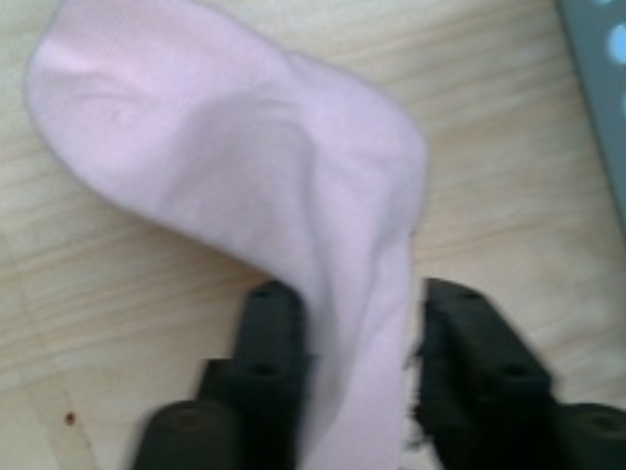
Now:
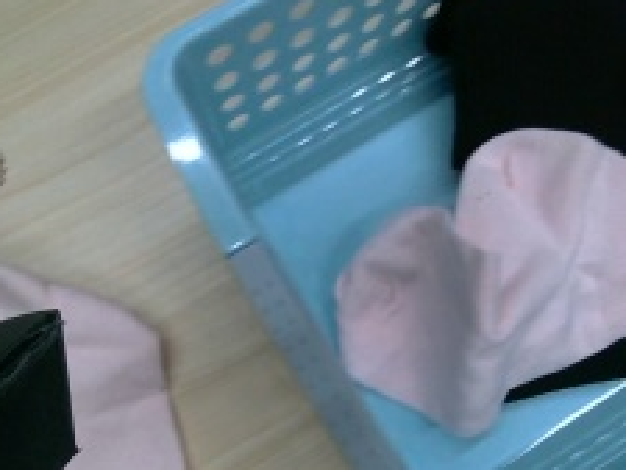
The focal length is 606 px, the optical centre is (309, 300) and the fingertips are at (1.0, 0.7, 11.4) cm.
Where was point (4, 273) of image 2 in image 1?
[193, 14]
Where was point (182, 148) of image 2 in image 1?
out of view
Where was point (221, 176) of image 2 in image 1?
out of view
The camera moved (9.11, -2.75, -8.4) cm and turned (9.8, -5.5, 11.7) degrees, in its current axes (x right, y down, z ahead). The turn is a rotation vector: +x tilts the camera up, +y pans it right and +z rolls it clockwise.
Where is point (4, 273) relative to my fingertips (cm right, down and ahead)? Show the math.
Same point in image 1: (193, 14)
Lens distortion: small
Without the rotation = (193, 14) rotated by (-9.8, 5.5, -11.7) degrees = (216, 156)
Disparity in x = 216 - 4 = 212 px
Pixels from centre = 216 - 309 = -93 px
Depth = (focal length * move right - pixels from centre * move ahead) / disparity = (606 * 9.11 - (-93) * (-8.4)) / 212 = (5520.66 - 781.2) / 212 = 4739.46 / 212 = 22.4 cm
Right of the camera = (x - centre x) * depth / focal length = (4 - 309) * 22.4 / 606 = -11.3 cm
Down from the camera = (y - centre y) * depth / focal length = (273 - 300) * 22.4 / 606 = -1.0 cm
Offset = (right, down, depth) - fingertips = (-11.3, -1.0, 22.4) - (1.0, 0.7, 11.4) = (-12.3, -1.7, 11.0) cm
Between the fingers? no
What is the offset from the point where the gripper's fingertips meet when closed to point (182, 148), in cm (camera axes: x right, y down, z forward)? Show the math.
Same point in image 1: out of view, so can't triangulate
Estimated depth ~ 17.1 cm
Right of the camera = (x - centre x) * depth / focal length = (182 - 309) * 17.1 / 606 = -3.6 cm
Down from the camera = (y - centre y) * depth / focal length = (148 - 300) * 17.1 / 606 = -4.3 cm
Offset = (right, down, depth) - fingertips = (-3.6, -4.3, 17.1) - (1.0, 0.7, 11.4) = (-4.6, -5.0, 5.7) cm
Between the fingers? no
